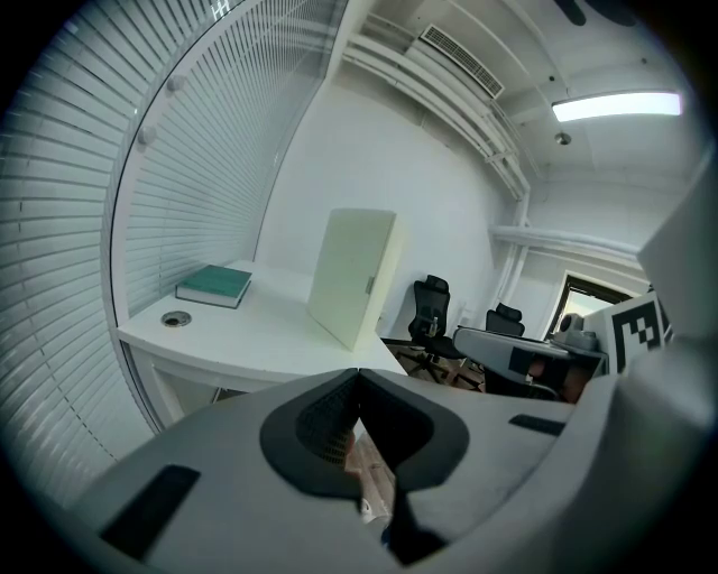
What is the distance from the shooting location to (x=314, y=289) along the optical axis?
0.49m

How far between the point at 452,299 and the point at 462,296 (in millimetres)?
223

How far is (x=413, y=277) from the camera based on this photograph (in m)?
1.91

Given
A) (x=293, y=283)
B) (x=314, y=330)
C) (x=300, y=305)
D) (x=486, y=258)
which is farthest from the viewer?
(x=486, y=258)

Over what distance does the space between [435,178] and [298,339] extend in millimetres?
2138

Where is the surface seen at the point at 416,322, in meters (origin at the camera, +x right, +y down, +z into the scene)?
(0.623, 0.381, 1.734)

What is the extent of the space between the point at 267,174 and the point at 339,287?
102.1cm

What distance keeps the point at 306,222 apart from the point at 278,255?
35.8 cm

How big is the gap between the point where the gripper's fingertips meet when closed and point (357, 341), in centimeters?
26.9

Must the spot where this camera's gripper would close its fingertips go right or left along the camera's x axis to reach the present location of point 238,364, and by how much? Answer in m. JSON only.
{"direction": "left", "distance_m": 0.203}

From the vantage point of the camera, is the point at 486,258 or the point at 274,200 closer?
the point at 274,200

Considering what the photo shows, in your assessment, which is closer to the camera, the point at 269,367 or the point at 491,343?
the point at 491,343

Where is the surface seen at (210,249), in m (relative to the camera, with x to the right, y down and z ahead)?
(-0.556, -0.140, 0.512)

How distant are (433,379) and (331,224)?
6.064ft

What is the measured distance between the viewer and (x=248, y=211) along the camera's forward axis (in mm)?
807

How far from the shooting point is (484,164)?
185.5 centimetres

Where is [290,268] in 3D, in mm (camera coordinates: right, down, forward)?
(-582, -155, 1385)

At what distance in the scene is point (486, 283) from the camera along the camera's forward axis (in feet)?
7.90

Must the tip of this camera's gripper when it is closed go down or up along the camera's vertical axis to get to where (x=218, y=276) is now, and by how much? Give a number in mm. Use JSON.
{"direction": "up", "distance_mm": 86}

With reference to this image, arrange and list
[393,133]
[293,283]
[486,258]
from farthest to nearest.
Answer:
[486,258] → [393,133] → [293,283]

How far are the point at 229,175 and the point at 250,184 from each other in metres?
0.25

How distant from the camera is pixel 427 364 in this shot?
161.4 cm

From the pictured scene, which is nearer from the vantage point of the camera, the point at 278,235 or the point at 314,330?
the point at 314,330

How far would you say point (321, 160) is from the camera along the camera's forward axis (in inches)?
48.61

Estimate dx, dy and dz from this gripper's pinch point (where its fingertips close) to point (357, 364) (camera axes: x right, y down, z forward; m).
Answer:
(-0.010, 0.111, 0.227)

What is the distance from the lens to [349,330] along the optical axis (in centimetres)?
38.0

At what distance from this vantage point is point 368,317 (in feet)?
1.20
